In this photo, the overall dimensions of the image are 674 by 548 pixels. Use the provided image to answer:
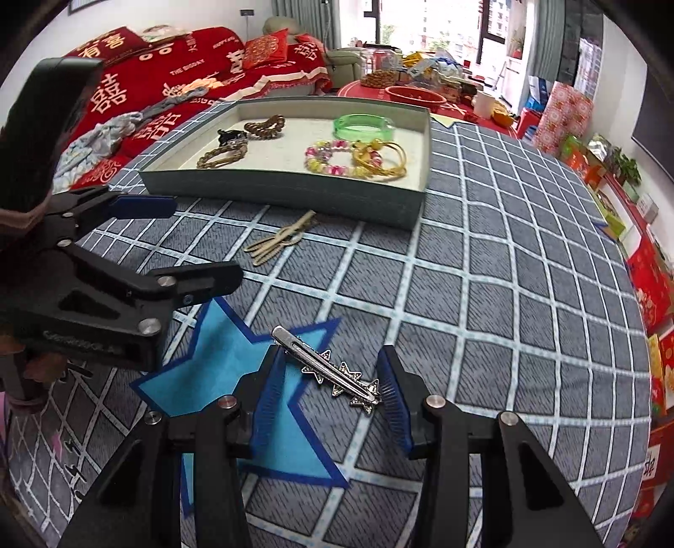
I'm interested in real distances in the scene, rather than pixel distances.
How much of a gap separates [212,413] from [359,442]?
0.070 m

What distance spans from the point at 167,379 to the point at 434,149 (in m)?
0.327

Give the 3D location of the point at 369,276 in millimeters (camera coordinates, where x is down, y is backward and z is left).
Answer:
(-7, -155, -24)

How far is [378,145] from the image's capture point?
0.706 ft

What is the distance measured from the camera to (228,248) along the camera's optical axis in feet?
0.571

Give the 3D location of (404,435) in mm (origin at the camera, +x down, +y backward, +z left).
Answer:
(46, -69, -23)

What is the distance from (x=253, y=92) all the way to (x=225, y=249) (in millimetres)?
1400

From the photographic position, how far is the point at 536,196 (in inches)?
8.17

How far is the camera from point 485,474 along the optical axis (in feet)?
0.184

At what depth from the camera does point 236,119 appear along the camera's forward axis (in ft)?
1.072

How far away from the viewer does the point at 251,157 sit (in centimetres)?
24.3

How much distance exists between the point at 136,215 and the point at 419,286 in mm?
206

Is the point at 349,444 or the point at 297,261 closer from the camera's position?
the point at 349,444

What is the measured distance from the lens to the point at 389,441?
104 mm

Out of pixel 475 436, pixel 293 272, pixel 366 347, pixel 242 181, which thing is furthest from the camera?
pixel 242 181

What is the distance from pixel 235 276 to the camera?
0.127m

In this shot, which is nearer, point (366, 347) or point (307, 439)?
point (307, 439)
